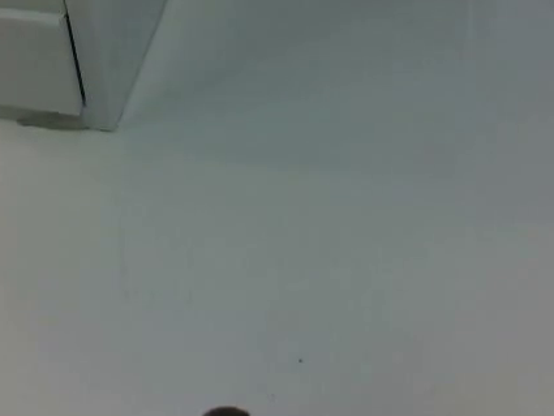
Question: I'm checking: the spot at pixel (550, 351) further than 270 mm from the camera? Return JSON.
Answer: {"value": true}

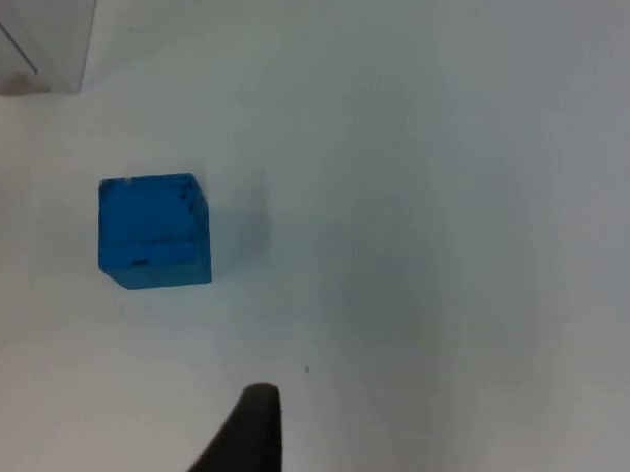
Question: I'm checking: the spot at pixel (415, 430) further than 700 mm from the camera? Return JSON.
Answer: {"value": false}

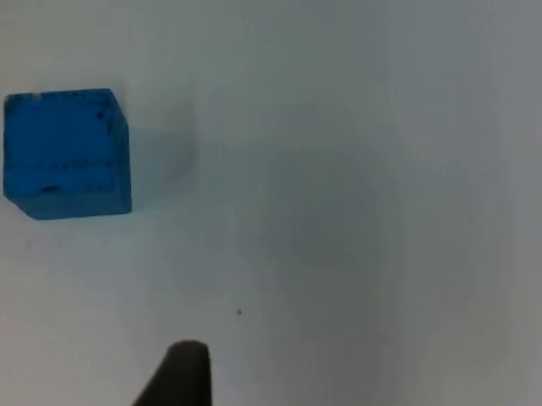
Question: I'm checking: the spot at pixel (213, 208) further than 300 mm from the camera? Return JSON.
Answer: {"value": true}

